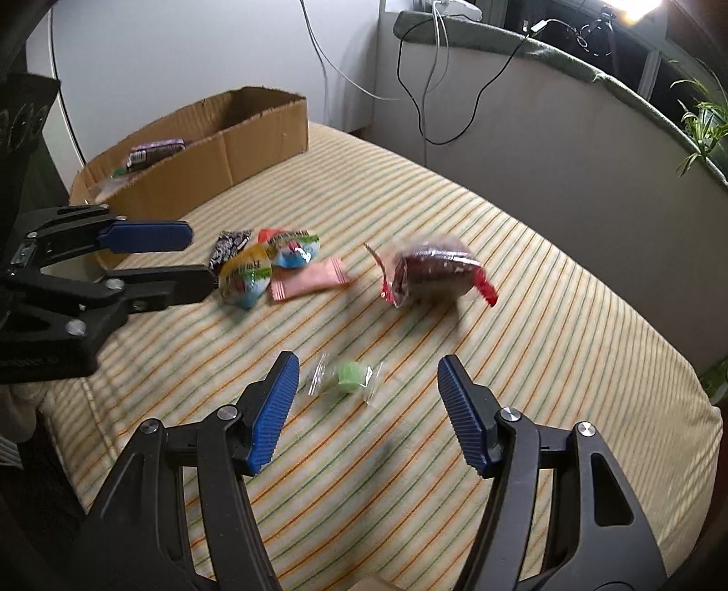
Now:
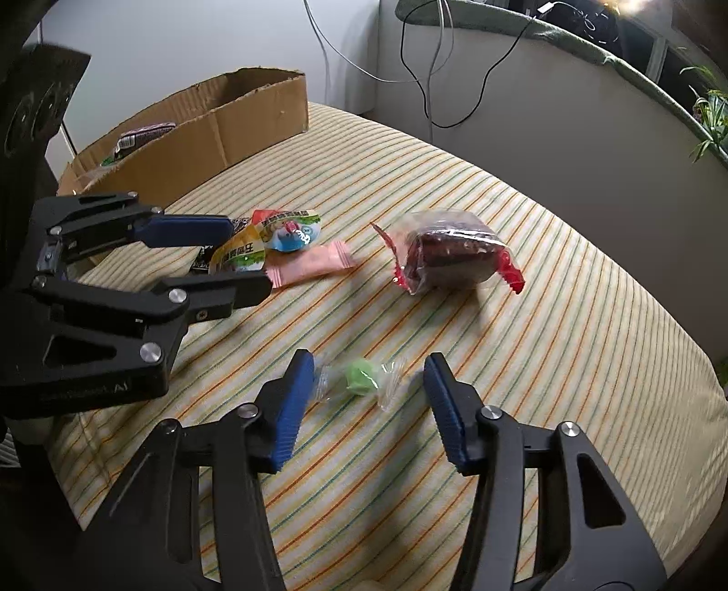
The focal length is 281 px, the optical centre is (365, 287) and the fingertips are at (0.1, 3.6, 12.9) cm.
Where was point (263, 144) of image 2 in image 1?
[266, 164]
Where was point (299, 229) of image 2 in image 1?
[300, 248]
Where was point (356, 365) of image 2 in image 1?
[349, 366]
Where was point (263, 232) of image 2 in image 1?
[268, 250]
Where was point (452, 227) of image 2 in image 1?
[434, 248]
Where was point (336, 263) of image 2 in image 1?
[333, 279]
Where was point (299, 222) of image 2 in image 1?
[300, 242]
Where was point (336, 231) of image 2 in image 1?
[333, 249]
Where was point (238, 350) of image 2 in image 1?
[246, 353]
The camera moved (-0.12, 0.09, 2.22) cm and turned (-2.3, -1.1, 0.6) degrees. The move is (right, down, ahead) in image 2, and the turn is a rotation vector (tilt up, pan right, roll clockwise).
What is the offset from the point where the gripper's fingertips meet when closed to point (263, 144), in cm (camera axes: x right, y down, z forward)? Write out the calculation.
Same point in image 1: (266, 164)
Lens distortion: too large to triangulate
Depth by eye ≈ 22.6 cm
Right of the camera ≈ -9.6 cm
Down from the camera ≈ -13.4 cm
From the fingertips = (right, down, depth) − fingertips = (-9.6, -13.4, 22.6) − (0.1, 3.6, 12.9) = (-9.7, -17.0, 9.7) cm
If I closed now, would that point be between the fingertips? no
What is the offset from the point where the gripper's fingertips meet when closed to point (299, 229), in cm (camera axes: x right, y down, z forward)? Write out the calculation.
Same point in image 1: (300, 248)
Lens distortion: small
With the camera's turn undone = (300, 248) rotated by (2.3, 1.1, -0.6) degrees = (305, 237)
Parallax in y = 237 − 229 = 8 px, too small to triangulate
Depth by eye ≈ 15.2 cm
Right of the camera = (x − centre x) × depth ÷ focal length = (299 − 365) × 15.2 ÷ 281 = -3.6 cm
Down from the camera = (y − centre y) × depth ÷ focal length = (229 − 287) × 15.2 ÷ 281 = -3.1 cm
From the fingertips = (right, down, depth) − fingertips = (-3.6, -3.1, 15.2) − (0.1, 3.6, 12.9) = (-3.7, -6.7, 2.3) cm
If I closed now, would that point be between the fingertips? no
